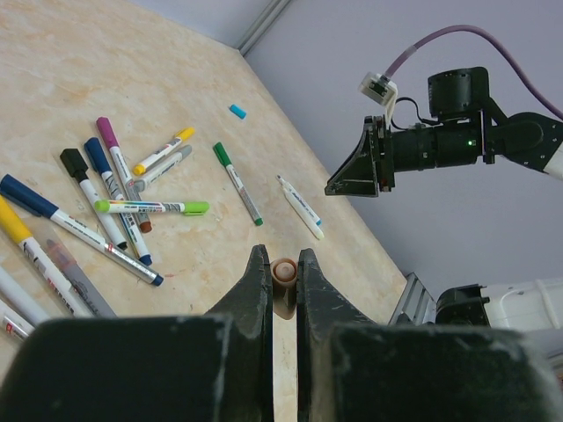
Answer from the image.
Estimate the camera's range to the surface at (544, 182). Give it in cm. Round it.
The surface at (544, 182) sits about 68 centimetres away.
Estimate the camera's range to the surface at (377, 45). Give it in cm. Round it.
The surface at (377, 45) sits about 77 centimetres away.
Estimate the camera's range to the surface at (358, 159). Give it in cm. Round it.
The surface at (358, 159) sits about 47 centimetres away.
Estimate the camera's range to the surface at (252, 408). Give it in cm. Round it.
The surface at (252, 408) sits about 5 centimetres away.
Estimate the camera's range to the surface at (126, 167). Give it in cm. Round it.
The surface at (126, 167) sits about 34 centimetres away.
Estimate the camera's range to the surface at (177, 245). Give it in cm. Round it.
The surface at (177, 245) sits about 35 centimetres away.
